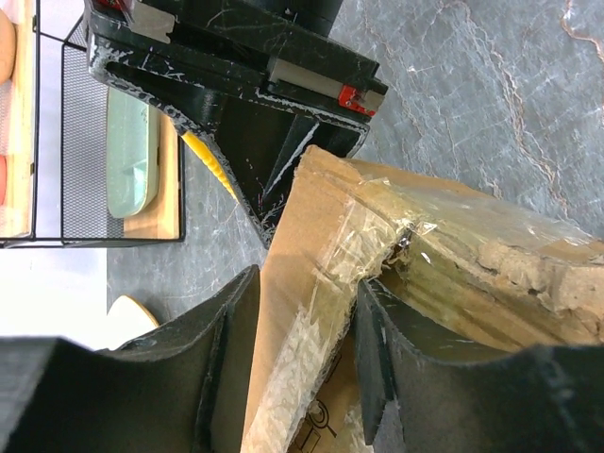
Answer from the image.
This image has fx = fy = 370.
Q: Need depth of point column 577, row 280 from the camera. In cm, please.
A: 10.0 centimeters
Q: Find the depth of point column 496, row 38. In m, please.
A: 0.226 meters
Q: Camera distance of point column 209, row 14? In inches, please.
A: 3.7 inches
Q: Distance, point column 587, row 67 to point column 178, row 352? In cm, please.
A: 24.2 centimeters
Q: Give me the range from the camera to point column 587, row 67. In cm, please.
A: 19.6 centimeters
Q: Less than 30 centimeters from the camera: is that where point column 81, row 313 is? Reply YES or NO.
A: NO
